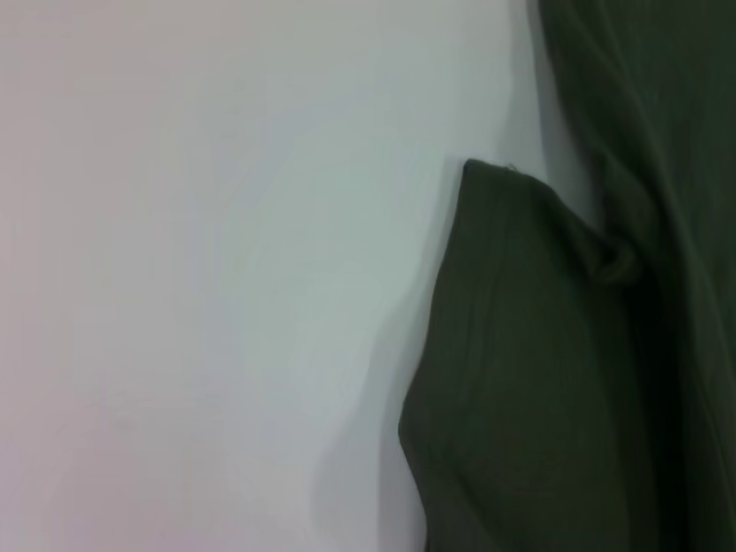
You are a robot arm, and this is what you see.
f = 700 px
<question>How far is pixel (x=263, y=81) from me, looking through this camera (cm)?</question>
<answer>approximately 23.5 cm</answer>
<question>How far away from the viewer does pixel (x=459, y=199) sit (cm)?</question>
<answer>approximately 24.1 cm</answer>
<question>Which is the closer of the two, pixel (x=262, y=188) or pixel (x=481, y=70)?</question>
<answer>pixel (x=262, y=188)</answer>
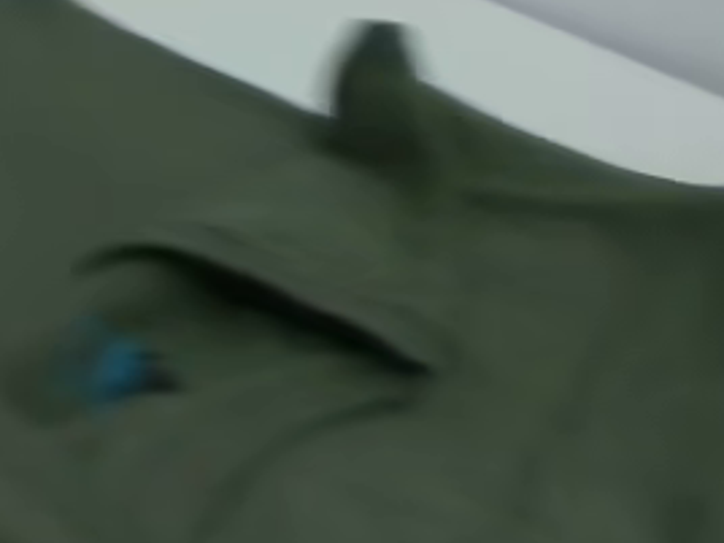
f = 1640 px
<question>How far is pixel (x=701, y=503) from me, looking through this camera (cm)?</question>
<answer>approximately 49.9 cm</answer>
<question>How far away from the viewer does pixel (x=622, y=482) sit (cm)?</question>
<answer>approximately 49.8 cm</answer>
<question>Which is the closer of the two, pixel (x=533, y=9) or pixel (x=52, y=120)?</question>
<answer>pixel (x=52, y=120)</answer>
